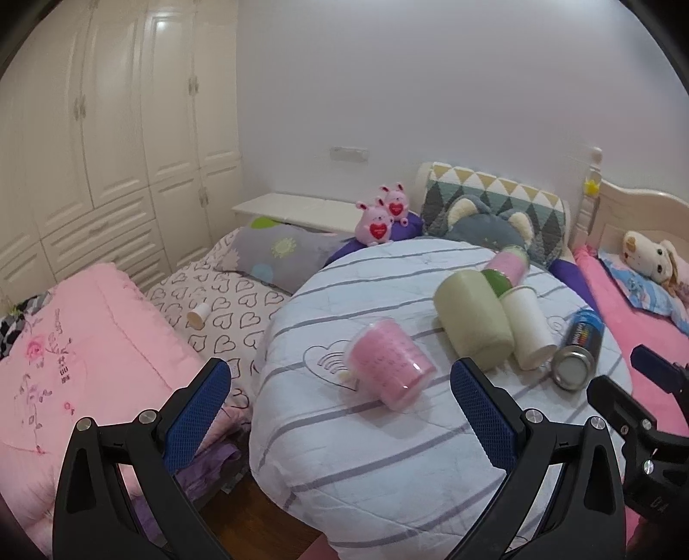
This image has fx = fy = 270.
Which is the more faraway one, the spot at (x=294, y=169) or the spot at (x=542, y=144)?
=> spot at (x=294, y=169)
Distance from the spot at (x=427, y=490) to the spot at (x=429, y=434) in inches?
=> 2.2
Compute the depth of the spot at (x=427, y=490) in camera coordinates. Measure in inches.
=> 6.1
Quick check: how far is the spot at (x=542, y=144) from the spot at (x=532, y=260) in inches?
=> 22.1
